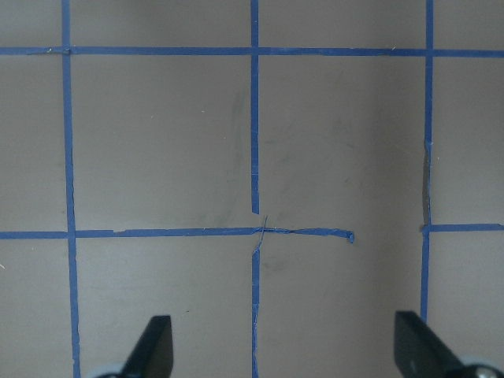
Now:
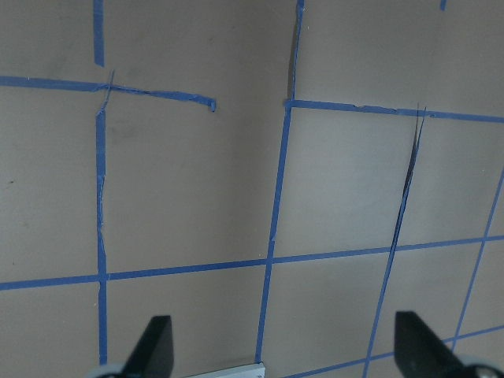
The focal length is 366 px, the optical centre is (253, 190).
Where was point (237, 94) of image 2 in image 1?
[373, 225]
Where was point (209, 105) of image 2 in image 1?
[347, 237]
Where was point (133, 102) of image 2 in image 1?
[282, 240]
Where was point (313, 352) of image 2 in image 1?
out of view
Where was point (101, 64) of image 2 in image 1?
[257, 212]
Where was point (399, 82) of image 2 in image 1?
out of view
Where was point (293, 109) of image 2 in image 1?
[431, 233]
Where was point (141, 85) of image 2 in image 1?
[288, 226]
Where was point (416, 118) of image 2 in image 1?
out of view
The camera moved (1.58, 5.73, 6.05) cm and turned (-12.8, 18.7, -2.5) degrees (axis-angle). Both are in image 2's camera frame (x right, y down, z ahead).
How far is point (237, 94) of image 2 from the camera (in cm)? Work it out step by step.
Same point in image 1: (373, 225)
Lens distortion: small
Corrected for the turn = (373, 225) rotated by (12.8, -18.7, 2.5) degrees = (249, 145)
Parallax in y = 145 - 94 = 51 px
Pixels from centre = 145 - 190 = -45 px
Depth = (focal length * move down - pixels from centre * move ahead) / parallax = (366 * 5.73 - (-45) * 6.05) / 51 = (2097.18 - (-272.25)) / 51 = 2369.43 / 51 = 46.5 cm
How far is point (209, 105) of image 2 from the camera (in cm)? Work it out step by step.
Same point in image 1: (347, 237)
Lens distortion: small
Corrected for the turn = (347, 237) rotated by (12.8, -18.7, 2.5) degrees = (225, 155)
Parallax in y = 155 - 105 = 50 px
Pixels from centre = 155 - 190 = -35 px
Depth = (focal length * move down - pixels from centre * move ahead) / parallax = (366 * 5.73 - (-35) * 6.05) / 50 = (2097.18 - (-211.75)) / 50 = 2308.93 / 50 = 46.2 cm
